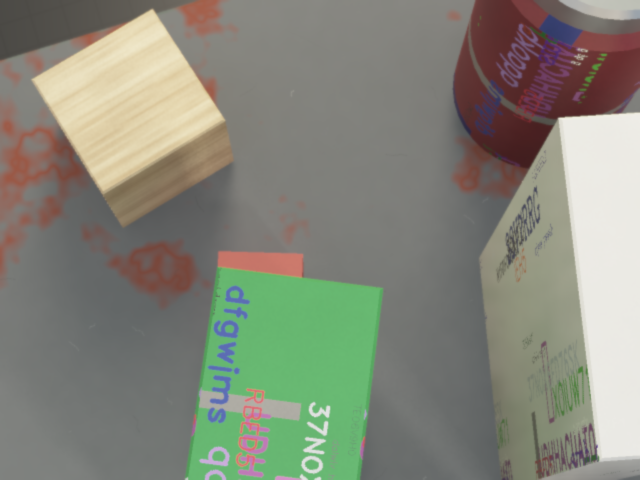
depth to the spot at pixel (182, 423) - 49 centimeters.
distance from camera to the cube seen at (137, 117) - 47 centimeters.
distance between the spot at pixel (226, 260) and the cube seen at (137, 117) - 6 centimeters.
